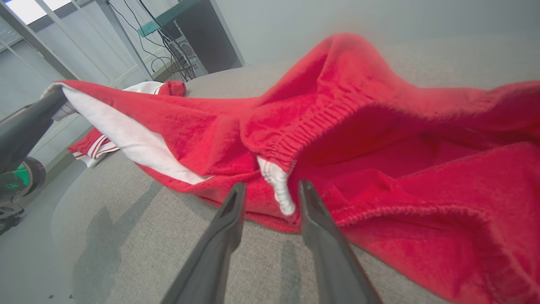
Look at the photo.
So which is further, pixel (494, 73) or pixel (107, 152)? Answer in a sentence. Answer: The farther one is pixel (107, 152).
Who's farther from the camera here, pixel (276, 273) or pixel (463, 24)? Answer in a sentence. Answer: It's pixel (463, 24).
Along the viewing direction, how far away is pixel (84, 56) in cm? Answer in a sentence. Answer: I'd say 132.3 centimeters.
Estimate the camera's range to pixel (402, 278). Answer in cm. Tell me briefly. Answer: 11.0 centimeters.
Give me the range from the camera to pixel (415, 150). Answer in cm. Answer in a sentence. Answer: Pixel (415, 150) sits about 13.0 centimeters away.
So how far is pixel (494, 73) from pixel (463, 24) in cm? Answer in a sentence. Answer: It's about 32.2 centimeters.
